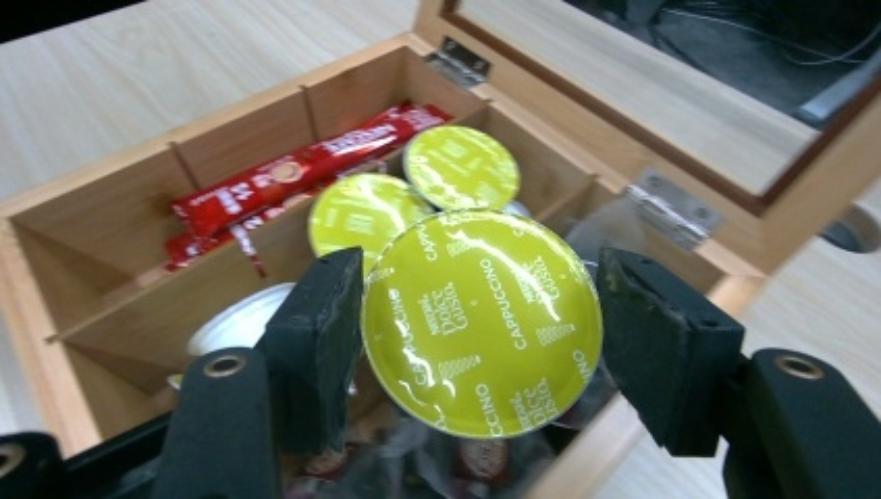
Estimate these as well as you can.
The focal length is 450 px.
<question>Does the yellow-lidded cappuccino capsule @ x=481, y=321 measure less than 9 cm from side to side?</question>
<answer>Yes</answer>
<question>What's nearer the camera in this picture, the yellow-lidded cappuccino capsule @ x=481, y=321 or the red sachet @ x=225, y=202?</question>
<answer>The yellow-lidded cappuccino capsule</answer>
